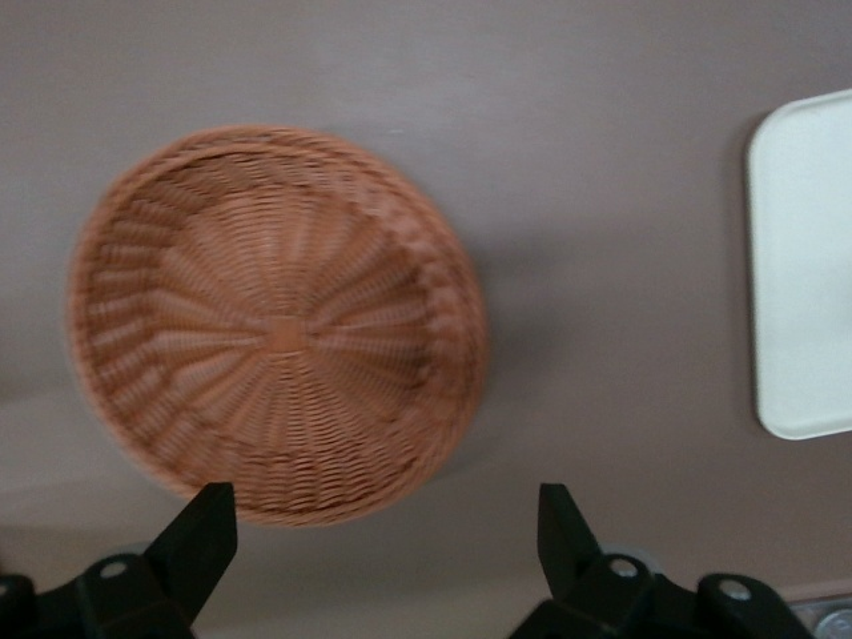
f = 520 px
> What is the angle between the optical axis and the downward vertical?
16 degrees
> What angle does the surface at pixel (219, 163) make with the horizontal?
63 degrees
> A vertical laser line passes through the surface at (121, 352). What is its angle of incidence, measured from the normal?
55 degrees
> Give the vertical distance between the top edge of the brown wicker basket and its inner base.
5 cm
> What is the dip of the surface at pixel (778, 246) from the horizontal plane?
0 degrees
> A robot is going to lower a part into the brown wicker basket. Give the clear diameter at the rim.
28 cm
